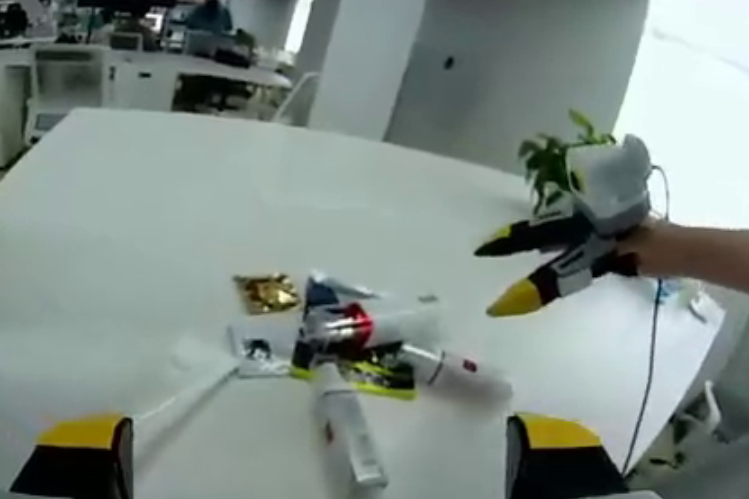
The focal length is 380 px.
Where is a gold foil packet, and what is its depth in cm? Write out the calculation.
Pixel: (267, 294)
Edges: (242, 295), (296, 292)
Size in pixels = √((296 - 242)² + (295 - 292)²) = 54 px
Real size ≈ 6.0 cm
Depth = focal length · real size / size in pixels = 380 · 6.0 / 54 = 42.2 cm
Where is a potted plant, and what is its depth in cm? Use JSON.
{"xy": [542, 154], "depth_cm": 96.7}
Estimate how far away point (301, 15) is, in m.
4.924
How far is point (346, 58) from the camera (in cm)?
268.2
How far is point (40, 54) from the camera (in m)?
1.337
